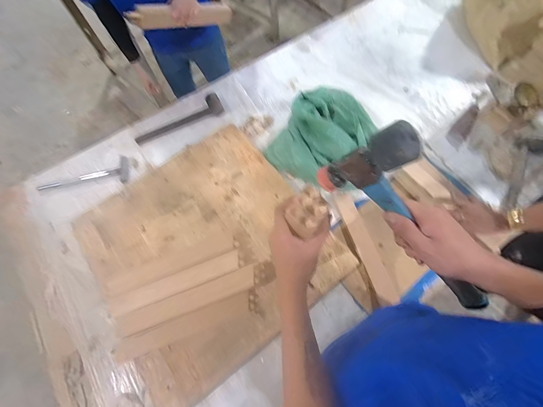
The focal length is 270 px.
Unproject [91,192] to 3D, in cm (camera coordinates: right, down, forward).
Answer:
(-56.4, -3.4, 84.7)

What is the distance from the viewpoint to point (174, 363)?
64.4cm

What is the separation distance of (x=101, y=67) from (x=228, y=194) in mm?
2261

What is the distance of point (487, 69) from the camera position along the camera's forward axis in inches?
38.93

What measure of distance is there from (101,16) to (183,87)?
466mm

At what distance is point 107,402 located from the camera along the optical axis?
63.8 cm

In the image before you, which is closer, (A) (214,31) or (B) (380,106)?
(B) (380,106)

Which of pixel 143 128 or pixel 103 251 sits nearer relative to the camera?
pixel 103 251

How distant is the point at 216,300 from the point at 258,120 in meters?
0.60

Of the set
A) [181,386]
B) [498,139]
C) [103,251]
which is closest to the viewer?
[181,386]

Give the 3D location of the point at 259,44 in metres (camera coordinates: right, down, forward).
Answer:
(-0.100, -1.365, 2.309)

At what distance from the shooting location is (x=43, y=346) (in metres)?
0.68

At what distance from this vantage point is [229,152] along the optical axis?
85.6cm

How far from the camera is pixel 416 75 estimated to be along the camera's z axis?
3.300 ft

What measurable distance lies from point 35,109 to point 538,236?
2875mm

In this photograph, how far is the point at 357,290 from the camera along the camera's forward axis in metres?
0.72

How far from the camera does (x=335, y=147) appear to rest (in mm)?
757

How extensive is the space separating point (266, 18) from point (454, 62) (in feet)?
5.38

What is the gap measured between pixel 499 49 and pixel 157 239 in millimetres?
1379

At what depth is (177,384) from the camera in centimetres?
62.9

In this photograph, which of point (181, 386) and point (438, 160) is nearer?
point (181, 386)

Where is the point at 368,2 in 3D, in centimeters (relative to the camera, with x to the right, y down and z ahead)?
(44.4, -92.0, 123.6)

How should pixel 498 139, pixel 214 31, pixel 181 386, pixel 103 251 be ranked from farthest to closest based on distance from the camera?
pixel 214 31
pixel 498 139
pixel 103 251
pixel 181 386
